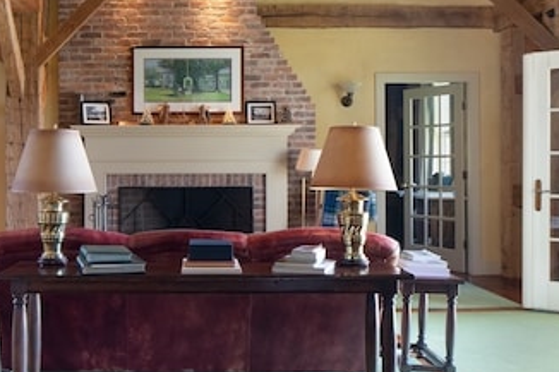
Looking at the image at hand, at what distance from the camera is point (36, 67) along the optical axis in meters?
6.08

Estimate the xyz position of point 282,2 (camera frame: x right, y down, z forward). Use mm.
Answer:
(27, -1886, 7695)

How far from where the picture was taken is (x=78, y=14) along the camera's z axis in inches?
243

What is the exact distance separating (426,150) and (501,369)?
13.9 feet

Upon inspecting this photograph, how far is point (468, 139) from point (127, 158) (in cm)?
358

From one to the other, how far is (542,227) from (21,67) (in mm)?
4456

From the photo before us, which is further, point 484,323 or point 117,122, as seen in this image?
point 117,122

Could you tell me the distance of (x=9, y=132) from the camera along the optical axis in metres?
6.04

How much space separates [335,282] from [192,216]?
4.33 m

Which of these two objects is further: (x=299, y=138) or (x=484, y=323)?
(x=299, y=138)

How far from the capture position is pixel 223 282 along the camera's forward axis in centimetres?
330

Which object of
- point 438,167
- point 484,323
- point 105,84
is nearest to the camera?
point 484,323

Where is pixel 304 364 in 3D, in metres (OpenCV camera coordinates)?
(0.12, 0.94, 4.10)

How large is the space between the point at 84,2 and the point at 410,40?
3.45 metres

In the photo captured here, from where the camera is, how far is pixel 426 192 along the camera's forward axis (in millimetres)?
8629

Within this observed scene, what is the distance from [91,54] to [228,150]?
63.0 inches

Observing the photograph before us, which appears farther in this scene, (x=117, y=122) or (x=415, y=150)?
(x=415, y=150)

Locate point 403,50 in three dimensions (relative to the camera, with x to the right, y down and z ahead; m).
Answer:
(1.27, -1.40, 7.91)

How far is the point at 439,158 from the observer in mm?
8418

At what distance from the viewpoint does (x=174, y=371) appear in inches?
157

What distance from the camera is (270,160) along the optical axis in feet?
23.2

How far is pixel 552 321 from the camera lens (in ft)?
19.8

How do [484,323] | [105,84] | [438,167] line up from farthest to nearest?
1. [438,167]
2. [105,84]
3. [484,323]
